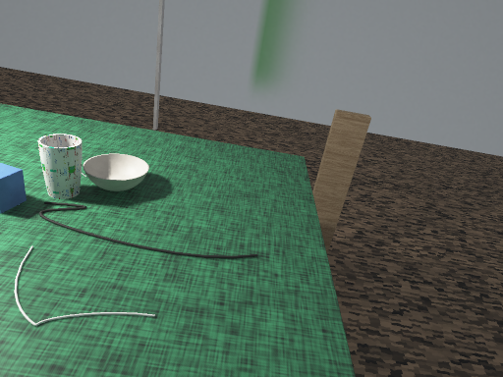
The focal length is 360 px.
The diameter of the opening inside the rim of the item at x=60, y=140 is 8 centimetres.
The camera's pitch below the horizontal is 27°.
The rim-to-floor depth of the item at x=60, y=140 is 13 centimetres.
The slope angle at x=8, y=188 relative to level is 90°.
